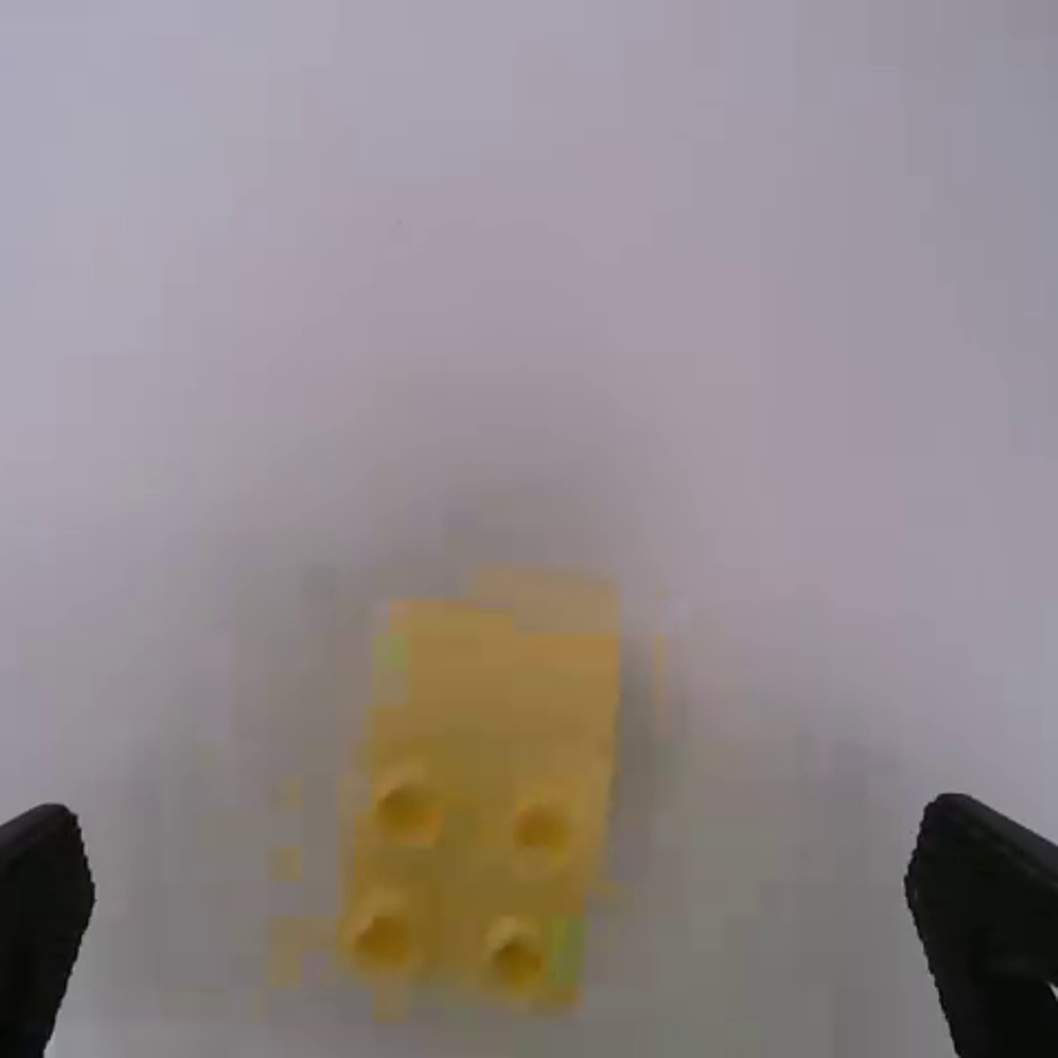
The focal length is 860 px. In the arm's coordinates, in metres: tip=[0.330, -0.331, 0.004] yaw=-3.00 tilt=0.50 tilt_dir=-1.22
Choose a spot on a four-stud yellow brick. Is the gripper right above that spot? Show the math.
Four-stud yellow brick: pixel (490, 818)
Where the gripper would land: (513, 814)
Offset right in the image ≈ -0.002 m
Offset up in the image ≈ -0.001 m
Image right, in the arm's axes = (cos(yaw), sin(yaw)) = (cos(-3.00), sin(-3.00)) = (-0.990, -0.141)
Image up, in the arm's axes = (-sin(yaw), cos(yaw)) = (0.141, -0.990)
Move = offset right × image right + offset up × image up = -0.002 × (-0.990, -0.141) + (-0.001) × (0.141, -0.990) = (0.002, 0.001) m
New position = tip + move = (0.330, -0.331) + (0.002, 0.001) = (0.332, -0.330) m
Length of the move = √(0.002² + 0.001²) = 0.002 m
Lined up (within 0.02 m)? 0.002 < 0.02, so yes
